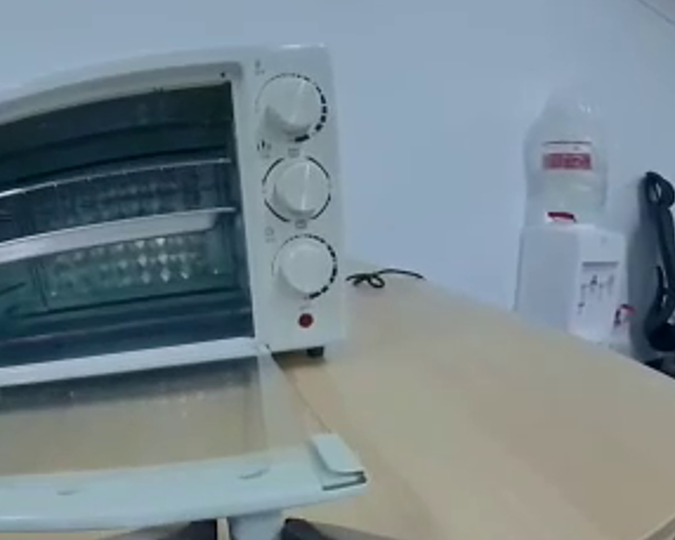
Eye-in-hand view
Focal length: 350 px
**Question:** The spot at pixel (437,86) is how far from the spot at pixel (29,241) in inches?
**Answer:** 54.2in.

**Question:** Straight-line distance, the spot at pixel (350,163) to the spot at pixel (529,446) in inches?
**Answer:** 44.2in.

**Question:** Please report the distance between the lens and the spot at pixel (225,123). Report lengths in inches.
**Answer:** 11.1in.

